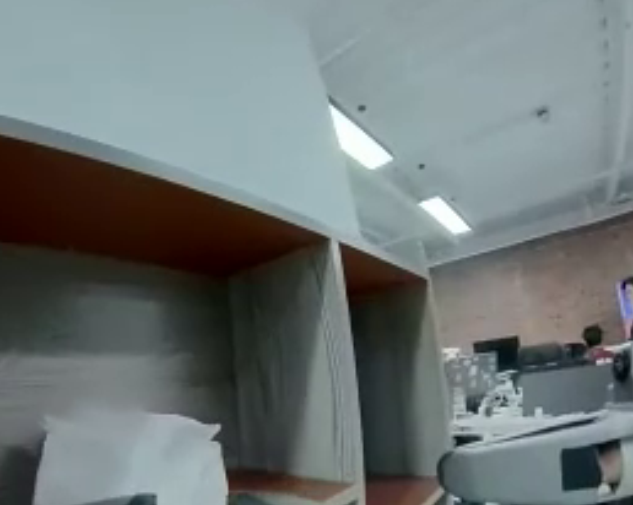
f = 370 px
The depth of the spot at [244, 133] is 48 cm.
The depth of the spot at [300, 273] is 33 cm.
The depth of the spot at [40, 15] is 27 cm.
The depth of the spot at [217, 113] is 45 cm.
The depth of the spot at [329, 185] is 65 cm.
